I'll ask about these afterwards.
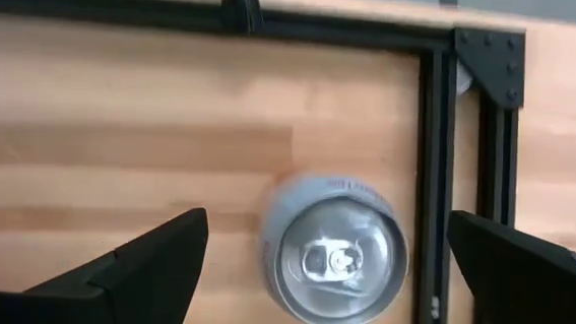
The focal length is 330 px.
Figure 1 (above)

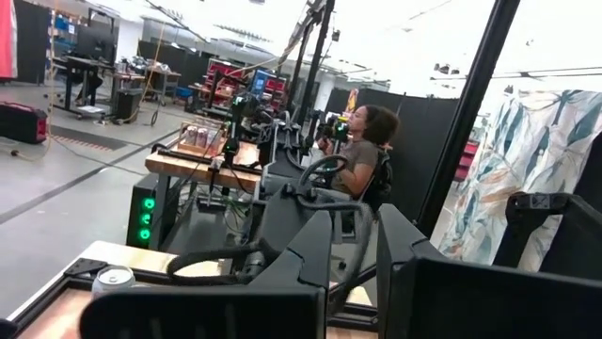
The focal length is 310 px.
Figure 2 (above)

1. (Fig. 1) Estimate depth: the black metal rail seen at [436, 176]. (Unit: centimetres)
25.3 cm
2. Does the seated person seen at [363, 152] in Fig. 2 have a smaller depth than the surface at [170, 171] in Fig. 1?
No
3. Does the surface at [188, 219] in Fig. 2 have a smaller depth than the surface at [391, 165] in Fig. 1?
No
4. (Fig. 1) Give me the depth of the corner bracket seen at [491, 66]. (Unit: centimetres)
25.0 cm
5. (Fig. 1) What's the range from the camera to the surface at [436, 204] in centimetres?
25.3 cm
